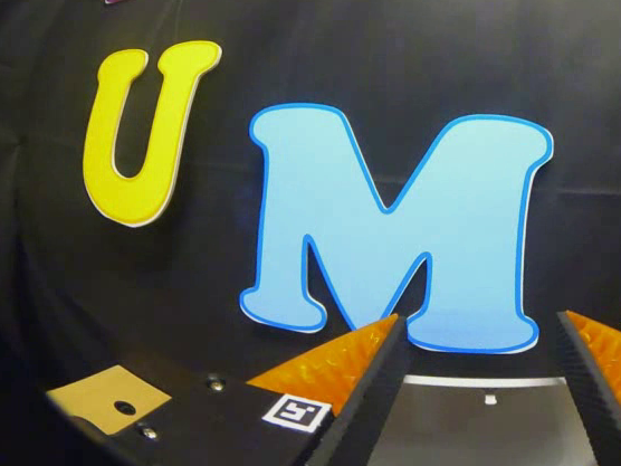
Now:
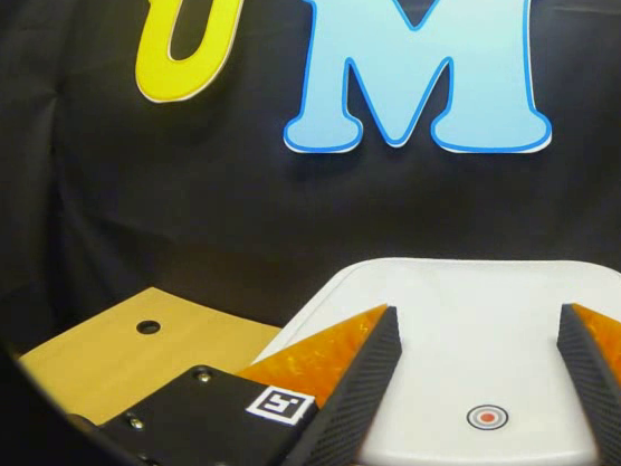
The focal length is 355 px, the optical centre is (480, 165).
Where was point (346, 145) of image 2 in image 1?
[309, 327]
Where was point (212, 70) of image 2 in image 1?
[157, 205]
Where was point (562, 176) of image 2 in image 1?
[543, 363]
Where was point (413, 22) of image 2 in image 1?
[386, 201]
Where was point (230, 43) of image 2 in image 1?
[174, 172]
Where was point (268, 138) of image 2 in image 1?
[224, 294]
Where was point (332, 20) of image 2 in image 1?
[286, 178]
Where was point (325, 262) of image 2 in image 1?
hidden
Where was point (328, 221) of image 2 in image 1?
hidden
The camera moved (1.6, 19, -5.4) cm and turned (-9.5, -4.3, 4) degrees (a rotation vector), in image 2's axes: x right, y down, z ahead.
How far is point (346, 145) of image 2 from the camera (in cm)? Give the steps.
Same point in image 1: (309, 327)
Lens distortion: too large to triangulate
Estimated depth ≈ 42.9 cm
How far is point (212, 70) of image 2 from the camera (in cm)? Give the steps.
Same point in image 1: (157, 205)
Lens distortion: too large to triangulate
Estimated depth ≈ 39.9 cm
